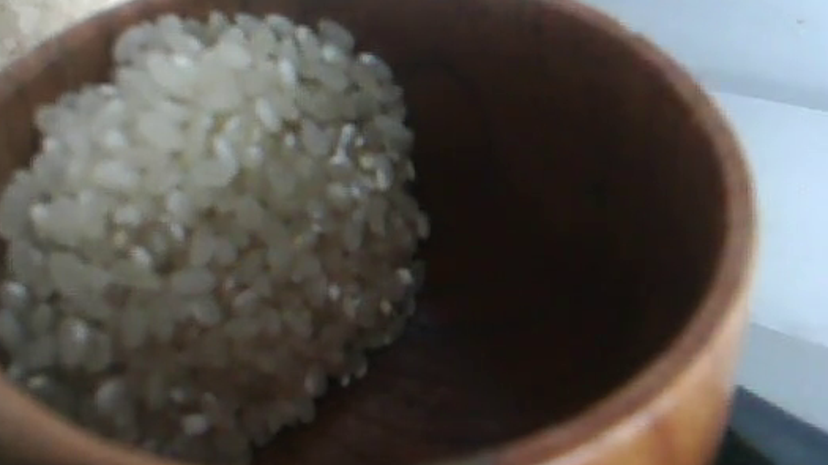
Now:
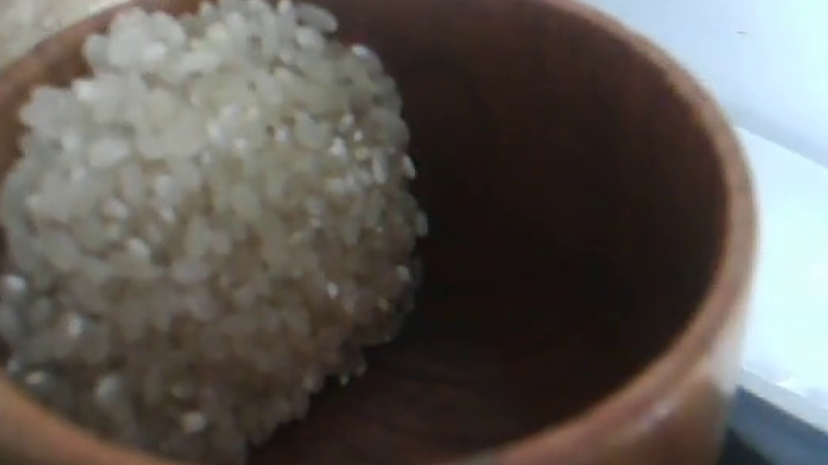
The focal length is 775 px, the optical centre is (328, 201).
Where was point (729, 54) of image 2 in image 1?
[795, 47]
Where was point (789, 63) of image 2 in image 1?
out of view
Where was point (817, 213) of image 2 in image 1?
out of view
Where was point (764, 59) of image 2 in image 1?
out of view
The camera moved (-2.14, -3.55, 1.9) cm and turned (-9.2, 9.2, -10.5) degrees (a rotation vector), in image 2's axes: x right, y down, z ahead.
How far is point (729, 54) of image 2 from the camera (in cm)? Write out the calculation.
Match in image 1: (795, 47)
Lens distortion: small
With the camera's turn undone = (795, 47) rotated by (9.2, -9.2, 10.5) degrees = (682, 6)
Shift in y = 6 - 54 = -48 px
Pixels from centre = 6 - 201 = -195 px
Depth = (focal length * move down - pixels from centre * move ahead) / shift = (775 * (-3.55) - (-195) * 1.9) / (-48) = (-2751.25 - (-370.5)) / (-48) = -2380.75 / (-48) = 49.6 cm
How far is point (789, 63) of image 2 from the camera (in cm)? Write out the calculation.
Match in image 1: out of view, so can't triangulate
Depth ≈ 47.3 cm
